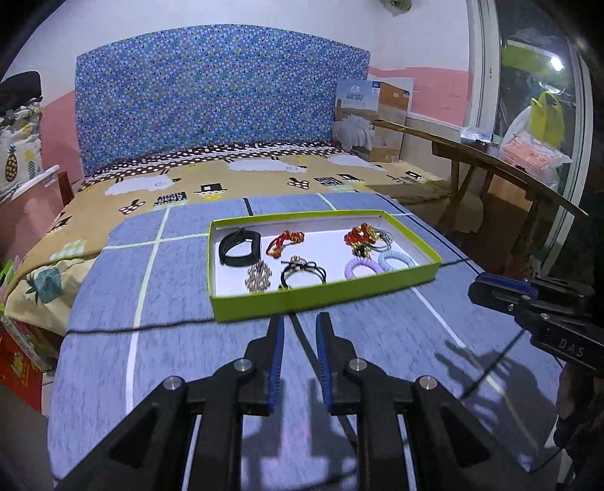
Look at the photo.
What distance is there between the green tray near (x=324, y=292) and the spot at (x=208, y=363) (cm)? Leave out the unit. 12.3
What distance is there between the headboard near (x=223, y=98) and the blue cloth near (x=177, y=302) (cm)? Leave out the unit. 132.6
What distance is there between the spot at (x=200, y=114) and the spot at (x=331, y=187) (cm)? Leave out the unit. 94.7
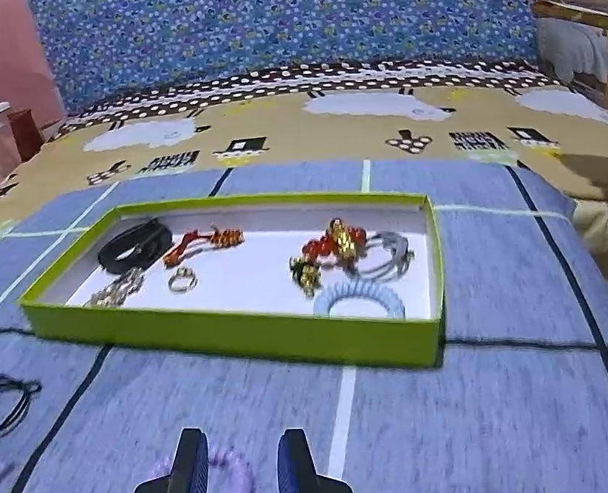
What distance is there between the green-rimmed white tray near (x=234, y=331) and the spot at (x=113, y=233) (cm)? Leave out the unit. 21.1
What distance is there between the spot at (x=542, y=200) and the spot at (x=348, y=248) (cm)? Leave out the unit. 22.1
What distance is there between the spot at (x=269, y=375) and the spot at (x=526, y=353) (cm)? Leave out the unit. 14.7
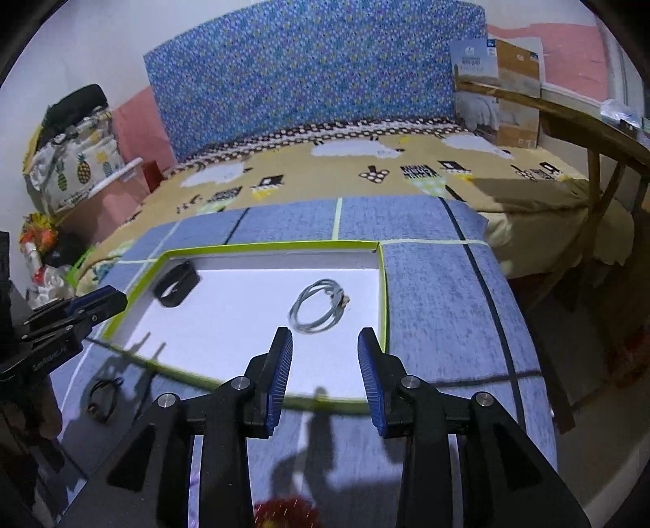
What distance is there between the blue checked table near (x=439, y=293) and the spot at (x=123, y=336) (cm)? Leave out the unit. 34.2
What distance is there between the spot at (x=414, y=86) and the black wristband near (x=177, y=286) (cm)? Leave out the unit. 139.7
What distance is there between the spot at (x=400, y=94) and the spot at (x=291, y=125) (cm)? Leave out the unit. 61.5
